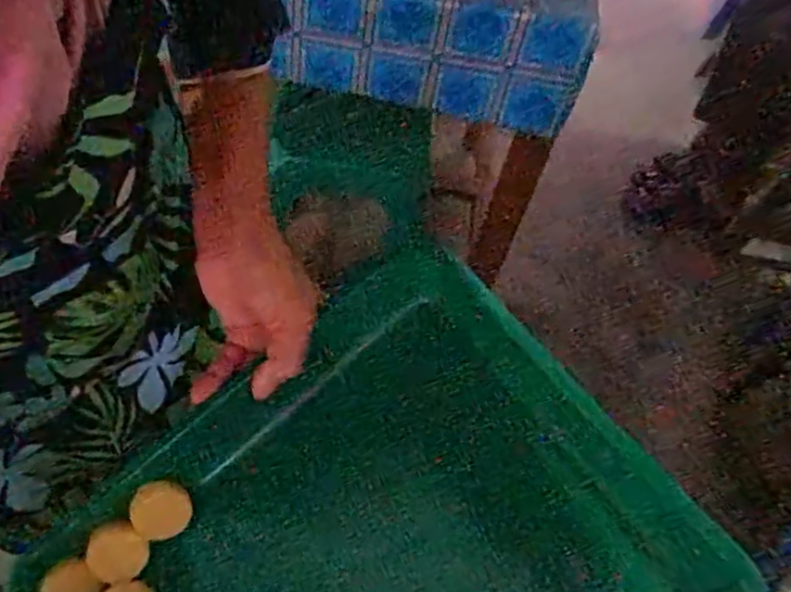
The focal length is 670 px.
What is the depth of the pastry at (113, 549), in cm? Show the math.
Opposite edges: (85, 552), (149, 552)
Physical span ≈ 4.3 cm
Span in the image = 149 - 85 = 64 px
Distance from the camera = focal length · physical span / span in the image = 670 · 4.3 / 64 = 45.0 cm
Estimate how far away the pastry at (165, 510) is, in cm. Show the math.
Opposite edges: (128, 510), (193, 510)
Physical span ≈ 4.4 cm
Span in the image = 193 - 128 = 65 px
Distance from the camera = focal length · physical span / span in the image = 670 · 4.4 / 65 = 45.4 cm
